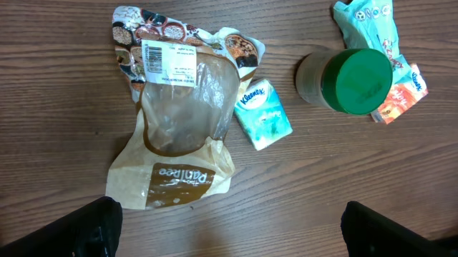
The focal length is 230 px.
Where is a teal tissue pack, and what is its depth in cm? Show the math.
Position in the image: (260, 111)
Edge pixels: (247, 89), (276, 140)
Apparent size = sqrt((276 - 247)^2 + (140 - 89)^2) = 59 px
Actual size ≈ 7.2 cm
Distance from the camera = focal length * actual size / apparent size = 230 * 7.2 / 59 = 28.1 cm
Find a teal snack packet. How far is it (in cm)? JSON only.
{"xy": [363, 17], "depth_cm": 27.2}
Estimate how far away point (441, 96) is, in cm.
36.3
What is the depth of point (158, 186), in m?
0.259
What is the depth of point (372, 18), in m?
0.276
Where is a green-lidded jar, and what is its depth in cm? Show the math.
Position in the image: (344, 78)
Edge pixels: (344, 51), (344, 112)
Apparent size = 112 - 51 = 61 px
Actual size ≈ 6.2 cm
Distance from the camera = focal length * actual size / apparent size = 230 * 6.2 / 61 = 23.4 cm
